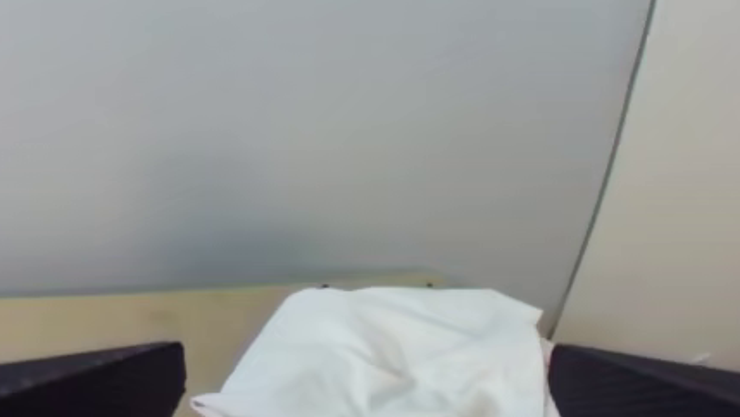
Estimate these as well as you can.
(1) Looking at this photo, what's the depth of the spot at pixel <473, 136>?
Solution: Approximately 68.8 centimetres.
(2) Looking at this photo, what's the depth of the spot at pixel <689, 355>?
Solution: Approximately 118.1 centimetres.
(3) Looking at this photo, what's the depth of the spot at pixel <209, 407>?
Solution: Approximately 39.4 centimetres.
